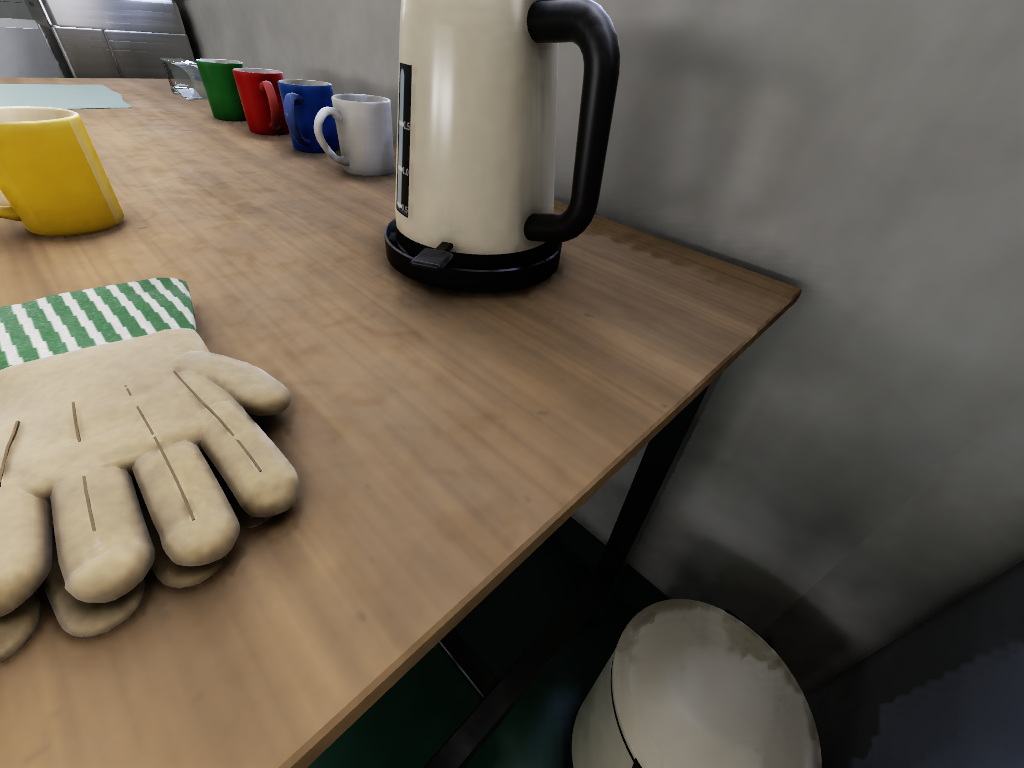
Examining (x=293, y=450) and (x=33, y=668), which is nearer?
(x=33, y=668)

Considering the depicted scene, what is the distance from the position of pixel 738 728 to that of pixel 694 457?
0.34 m

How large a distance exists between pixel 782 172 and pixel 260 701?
58.7 cm

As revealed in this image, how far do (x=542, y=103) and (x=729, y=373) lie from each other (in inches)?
16.66

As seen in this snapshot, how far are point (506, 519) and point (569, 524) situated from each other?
851 millimetres

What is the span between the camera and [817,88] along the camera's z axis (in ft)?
1.35

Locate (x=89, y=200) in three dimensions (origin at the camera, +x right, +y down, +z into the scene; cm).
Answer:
(-39.9, -17.3, 40.8)

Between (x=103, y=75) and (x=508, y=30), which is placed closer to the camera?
(x=508, y=30)

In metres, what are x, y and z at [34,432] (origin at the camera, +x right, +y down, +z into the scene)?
(-0.223, 0.023, 0.202)

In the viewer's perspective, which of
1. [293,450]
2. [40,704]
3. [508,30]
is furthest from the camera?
[508,30]

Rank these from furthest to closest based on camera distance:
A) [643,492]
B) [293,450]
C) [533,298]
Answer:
1. [643,492]
2. [533,298]
3. [293,450]

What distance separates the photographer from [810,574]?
0.63 meters

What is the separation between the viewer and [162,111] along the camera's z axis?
88.9cm

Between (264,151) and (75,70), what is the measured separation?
1.12m

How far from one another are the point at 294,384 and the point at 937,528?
0.68 m

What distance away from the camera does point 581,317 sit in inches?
14.74

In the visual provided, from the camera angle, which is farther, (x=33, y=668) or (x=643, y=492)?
(x=643, y=492)

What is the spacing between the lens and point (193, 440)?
20.9 centimetres

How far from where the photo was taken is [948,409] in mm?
440

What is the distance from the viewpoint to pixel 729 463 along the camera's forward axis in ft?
2.12

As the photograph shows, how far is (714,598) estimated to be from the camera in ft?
2.57

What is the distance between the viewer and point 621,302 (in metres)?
0.40

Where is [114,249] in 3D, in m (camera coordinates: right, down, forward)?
(-0.369, -0.125, 0.401)
